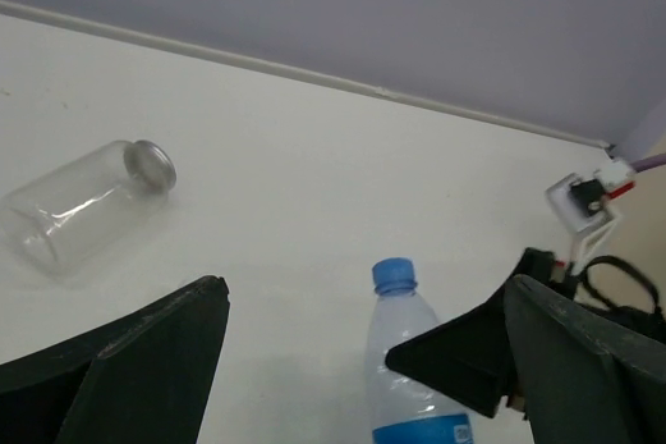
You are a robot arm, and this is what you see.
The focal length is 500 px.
What's the left-right separation from the fingertips to the bottle at (68, 214)? Roughly is fine.
Left 25 centimetres.
what's the forward distance to the bottle at (68, 214) from the fingertips along the tool axis
Roughly is fine.
18 centimetres.
